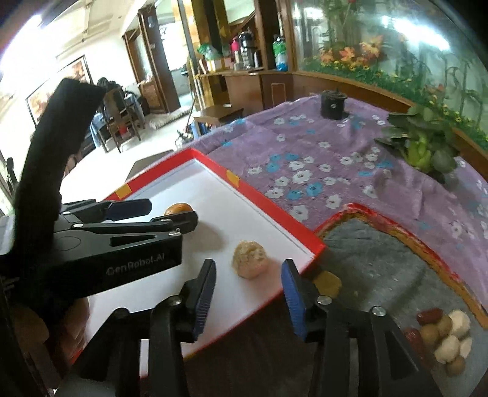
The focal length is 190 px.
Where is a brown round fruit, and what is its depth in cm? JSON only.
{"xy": [182, 205], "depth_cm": 18.9}
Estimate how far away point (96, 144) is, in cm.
242.4
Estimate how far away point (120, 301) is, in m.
0.143
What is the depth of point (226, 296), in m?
0.149
